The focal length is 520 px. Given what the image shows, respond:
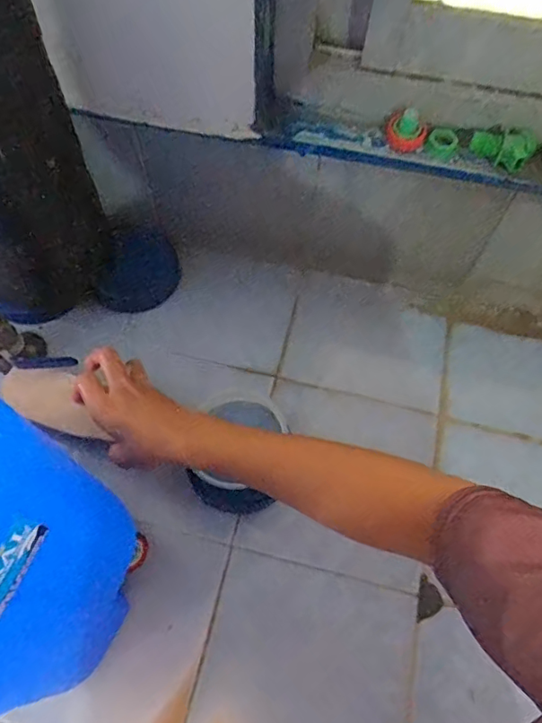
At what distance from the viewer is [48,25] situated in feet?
1.602

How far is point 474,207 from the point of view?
549 millimetres

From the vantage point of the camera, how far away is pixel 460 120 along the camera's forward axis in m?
0.506

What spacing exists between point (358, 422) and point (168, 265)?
1.013ft

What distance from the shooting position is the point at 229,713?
0.482m

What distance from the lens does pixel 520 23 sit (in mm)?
437

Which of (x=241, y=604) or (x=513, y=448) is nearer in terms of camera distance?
(x=241, y=604)

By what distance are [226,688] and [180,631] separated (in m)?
0.067

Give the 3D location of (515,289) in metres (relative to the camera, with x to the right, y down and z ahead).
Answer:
(0.318, -0.094, 0.671)

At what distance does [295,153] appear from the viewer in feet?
1.757

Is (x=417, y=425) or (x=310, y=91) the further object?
(x=417, y=425)

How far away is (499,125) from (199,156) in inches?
12.11

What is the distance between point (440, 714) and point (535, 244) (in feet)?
1.618

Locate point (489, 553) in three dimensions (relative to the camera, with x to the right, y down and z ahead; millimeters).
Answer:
(140, 123, 331)

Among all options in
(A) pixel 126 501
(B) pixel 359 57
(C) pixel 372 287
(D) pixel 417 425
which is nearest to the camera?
(B) pixel 359 57

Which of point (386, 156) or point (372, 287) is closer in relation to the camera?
point (386, 156)

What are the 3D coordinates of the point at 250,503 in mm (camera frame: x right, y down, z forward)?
(-22, 155, 563)

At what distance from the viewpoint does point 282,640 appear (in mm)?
506

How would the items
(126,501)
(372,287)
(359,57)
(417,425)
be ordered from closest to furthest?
(359,57) < (126,501) < (417,425) < (372,287)

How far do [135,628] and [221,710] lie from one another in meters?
0.110

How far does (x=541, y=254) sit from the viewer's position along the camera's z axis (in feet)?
1.976

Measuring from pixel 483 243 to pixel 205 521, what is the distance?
0.446 m

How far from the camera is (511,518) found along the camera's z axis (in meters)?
0.346
